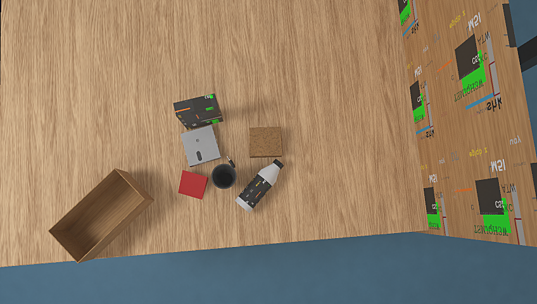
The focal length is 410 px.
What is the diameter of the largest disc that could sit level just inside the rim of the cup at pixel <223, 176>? 5.8 cm
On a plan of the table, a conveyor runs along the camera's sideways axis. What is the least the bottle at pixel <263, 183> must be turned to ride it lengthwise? 50 deg
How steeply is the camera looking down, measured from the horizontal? 81 deg
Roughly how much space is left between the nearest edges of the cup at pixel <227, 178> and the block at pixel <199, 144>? 3.7 cm
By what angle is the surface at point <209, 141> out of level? 0 deg
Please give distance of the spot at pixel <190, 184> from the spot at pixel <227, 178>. 10.0 cm
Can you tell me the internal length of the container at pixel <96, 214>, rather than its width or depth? 21.4 cm
